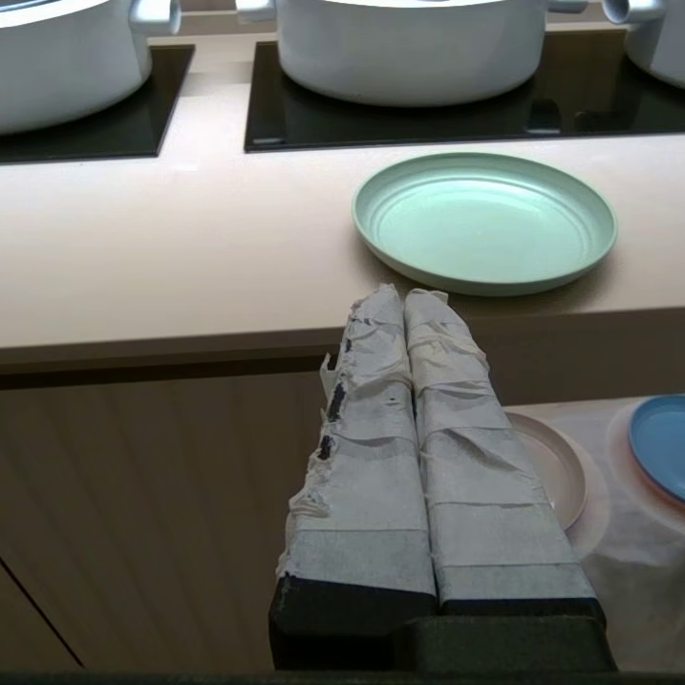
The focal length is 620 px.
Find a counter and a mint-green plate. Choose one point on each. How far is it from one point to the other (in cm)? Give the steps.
Counter: at (24, 273), depth ~ 47.3 cm
Mint-green plate: at (485, 222), depth ~ 51.5 cm
Gap across the image ~ 36.4 cm
Depth gap = 51.5 - 47.3 = 4.2 cm
Total distance = sqrt(gap across the image**2 + depth gap**2) = sqrt(36.4**2 + 4.2**2) = 36.6 cm
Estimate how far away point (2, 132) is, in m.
0.644
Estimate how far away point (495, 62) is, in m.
0.661
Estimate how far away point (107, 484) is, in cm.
49.7
